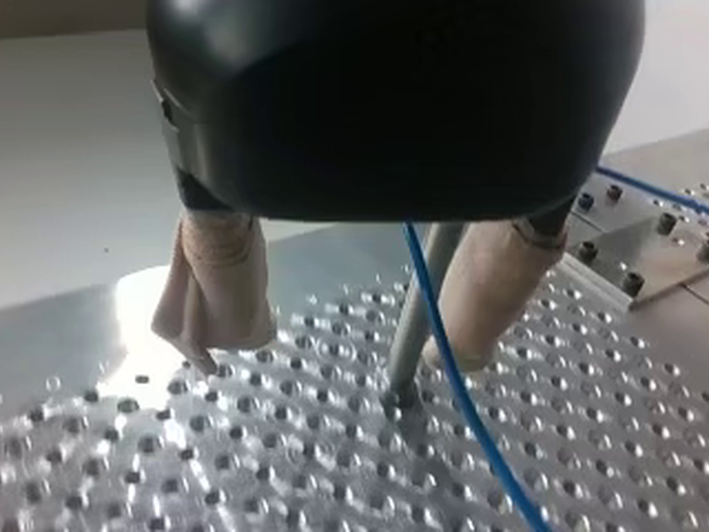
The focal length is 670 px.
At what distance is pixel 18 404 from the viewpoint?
9.54 inches

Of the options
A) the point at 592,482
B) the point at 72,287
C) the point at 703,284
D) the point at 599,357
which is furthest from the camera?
the point at 72,287

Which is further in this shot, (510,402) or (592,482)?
(510,402)

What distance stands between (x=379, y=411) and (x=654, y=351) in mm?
151

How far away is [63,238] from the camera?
1401mm

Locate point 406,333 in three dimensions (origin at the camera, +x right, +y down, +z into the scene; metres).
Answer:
(0.020, 0.026, 0.260)

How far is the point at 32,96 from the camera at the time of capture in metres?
1.875

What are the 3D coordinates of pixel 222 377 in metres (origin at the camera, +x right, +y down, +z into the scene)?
(-0.054, 0.046, 0.273)

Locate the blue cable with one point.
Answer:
(464, 408)

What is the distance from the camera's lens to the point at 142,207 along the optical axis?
60.70 inches

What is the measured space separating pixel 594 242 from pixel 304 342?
7.67 inches

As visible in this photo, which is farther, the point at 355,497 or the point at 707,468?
the point at 707,468

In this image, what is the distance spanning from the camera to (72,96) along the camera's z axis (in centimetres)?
191.5

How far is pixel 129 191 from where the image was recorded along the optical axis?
1587 millimetres

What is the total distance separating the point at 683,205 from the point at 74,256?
120.0 cm

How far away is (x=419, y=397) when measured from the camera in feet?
0.923

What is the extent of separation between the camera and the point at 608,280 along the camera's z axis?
36.7 centimetres

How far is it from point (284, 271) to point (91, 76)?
196.2 centimetres
